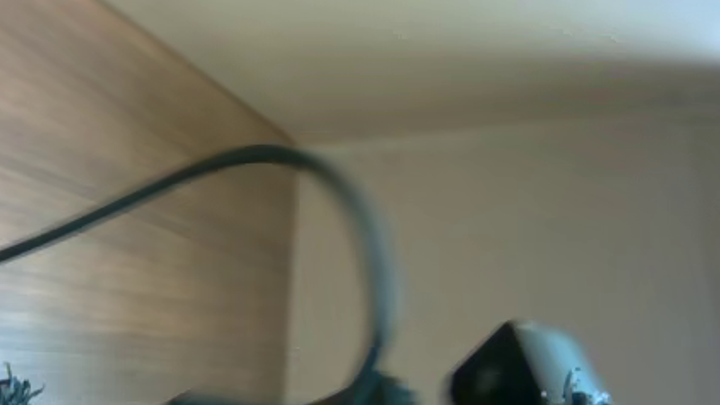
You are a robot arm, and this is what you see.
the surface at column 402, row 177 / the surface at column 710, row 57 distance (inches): 19
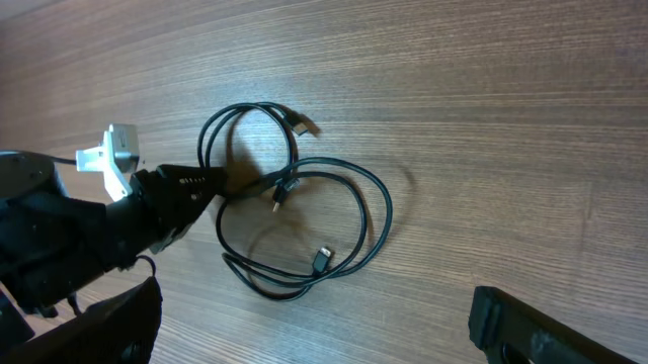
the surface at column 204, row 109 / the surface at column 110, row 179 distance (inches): 6
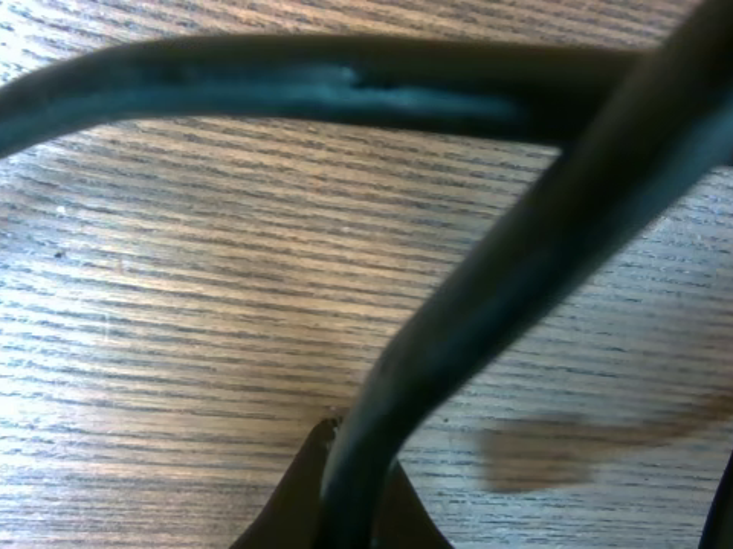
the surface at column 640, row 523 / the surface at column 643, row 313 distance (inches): 2
